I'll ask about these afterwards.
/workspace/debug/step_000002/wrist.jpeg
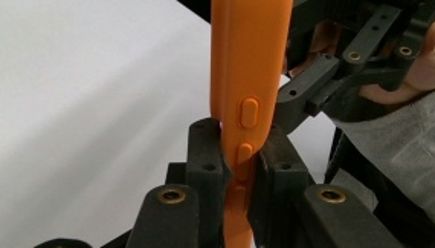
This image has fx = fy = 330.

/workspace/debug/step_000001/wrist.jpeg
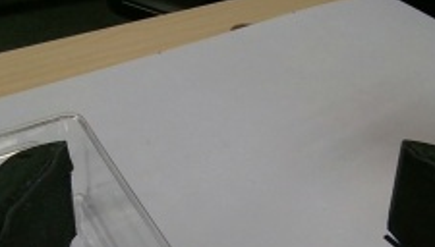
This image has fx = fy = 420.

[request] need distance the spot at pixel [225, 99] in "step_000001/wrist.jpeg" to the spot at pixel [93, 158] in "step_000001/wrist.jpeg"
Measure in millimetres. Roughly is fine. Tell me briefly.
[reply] Close to 187 mm.
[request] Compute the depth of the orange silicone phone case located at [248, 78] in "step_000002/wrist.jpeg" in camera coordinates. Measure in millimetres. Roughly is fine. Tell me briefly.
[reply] Looks like 85 mm.
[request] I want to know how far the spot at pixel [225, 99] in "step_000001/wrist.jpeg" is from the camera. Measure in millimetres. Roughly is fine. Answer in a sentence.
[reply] The camera is 405 mm from the spot at pixel [225, 99] in "step_000001/wrist.jpeg".
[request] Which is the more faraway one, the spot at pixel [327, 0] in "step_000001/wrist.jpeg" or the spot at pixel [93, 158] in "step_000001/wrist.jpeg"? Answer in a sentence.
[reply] The spot at pixel [327, 0] in "step_000001/wrist.jpeg", it's more distant.
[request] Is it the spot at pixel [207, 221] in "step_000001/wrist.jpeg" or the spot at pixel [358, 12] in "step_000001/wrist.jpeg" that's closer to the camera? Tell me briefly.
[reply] Going with the spot at pixel [207, 221] in "step_000001/wrist.jpeg".
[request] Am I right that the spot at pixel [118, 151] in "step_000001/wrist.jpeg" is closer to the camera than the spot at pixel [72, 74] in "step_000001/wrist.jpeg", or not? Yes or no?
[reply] Yes
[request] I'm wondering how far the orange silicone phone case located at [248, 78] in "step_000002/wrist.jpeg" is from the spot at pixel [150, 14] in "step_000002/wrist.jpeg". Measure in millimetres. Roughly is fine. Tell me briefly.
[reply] Approximately 405 mm.
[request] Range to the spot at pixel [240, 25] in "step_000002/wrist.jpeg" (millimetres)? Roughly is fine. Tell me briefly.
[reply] Close to 78 mm.
